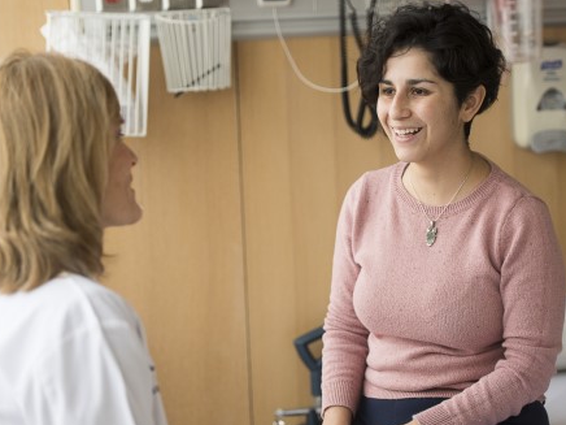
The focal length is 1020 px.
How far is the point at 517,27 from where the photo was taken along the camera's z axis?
2916 millimetres

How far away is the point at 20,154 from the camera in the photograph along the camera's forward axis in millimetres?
1221

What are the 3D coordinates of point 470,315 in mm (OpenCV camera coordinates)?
(349, 191, 1911)

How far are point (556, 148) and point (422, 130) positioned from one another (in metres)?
1.16

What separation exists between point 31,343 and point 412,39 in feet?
3.74

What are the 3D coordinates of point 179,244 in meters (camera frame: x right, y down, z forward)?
(-0.31, 0.10, 3.02)

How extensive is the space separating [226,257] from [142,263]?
25cm

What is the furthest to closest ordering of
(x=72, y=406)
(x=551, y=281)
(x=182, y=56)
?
1. (x=182, y=56)
2. (x=551, y=281)
3. (x=72, y=406)

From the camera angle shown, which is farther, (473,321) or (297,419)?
(297,419)

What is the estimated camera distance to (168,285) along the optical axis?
3024mm

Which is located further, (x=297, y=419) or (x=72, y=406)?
(x=297, y=419)

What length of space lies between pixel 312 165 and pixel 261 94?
26 cm

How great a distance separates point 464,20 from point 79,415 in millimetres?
1215

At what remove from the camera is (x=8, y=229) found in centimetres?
122

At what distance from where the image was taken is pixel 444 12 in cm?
203

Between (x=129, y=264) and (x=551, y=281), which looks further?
(x=129, y=264)

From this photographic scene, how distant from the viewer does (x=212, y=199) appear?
9.91 feet

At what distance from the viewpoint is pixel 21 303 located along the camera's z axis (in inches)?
46.9

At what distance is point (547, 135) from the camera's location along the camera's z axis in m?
3.02

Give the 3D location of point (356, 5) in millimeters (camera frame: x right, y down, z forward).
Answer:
(214, -604, 2991)

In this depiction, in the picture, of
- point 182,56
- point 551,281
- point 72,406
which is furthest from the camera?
point 182,56

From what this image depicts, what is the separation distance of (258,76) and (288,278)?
2.00ft

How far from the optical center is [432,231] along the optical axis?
199cm
